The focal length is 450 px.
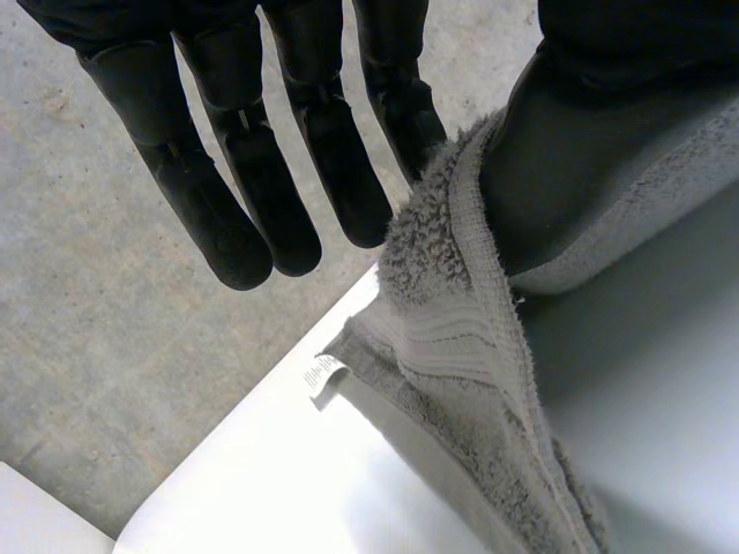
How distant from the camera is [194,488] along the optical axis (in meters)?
0.478

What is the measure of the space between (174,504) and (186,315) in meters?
0.218

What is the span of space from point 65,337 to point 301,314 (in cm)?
28.3

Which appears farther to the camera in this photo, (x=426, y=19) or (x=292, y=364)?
(x=426, y=19)

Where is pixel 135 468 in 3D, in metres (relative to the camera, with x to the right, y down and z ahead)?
(-0.289, 0.231, 0.554)

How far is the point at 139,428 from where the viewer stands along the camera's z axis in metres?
0.555

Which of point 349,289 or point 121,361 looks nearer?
point 121,361

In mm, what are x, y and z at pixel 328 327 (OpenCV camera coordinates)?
(-55, 60, 589)

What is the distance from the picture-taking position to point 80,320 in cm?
53.1

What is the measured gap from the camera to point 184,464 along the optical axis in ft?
1.839

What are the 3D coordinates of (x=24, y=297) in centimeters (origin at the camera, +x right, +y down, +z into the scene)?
(-39.4, 1.9, 51.1)

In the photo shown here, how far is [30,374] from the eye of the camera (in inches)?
20.21

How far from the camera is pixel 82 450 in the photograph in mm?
533

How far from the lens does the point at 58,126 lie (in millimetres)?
522

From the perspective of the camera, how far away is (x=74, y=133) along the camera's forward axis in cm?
52.8

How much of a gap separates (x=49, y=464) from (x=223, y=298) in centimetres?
27.2

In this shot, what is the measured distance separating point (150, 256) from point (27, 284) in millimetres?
132

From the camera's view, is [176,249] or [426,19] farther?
[426,19]

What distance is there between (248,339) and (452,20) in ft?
1.919

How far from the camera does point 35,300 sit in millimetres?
515

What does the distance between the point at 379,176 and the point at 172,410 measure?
0.426 meters
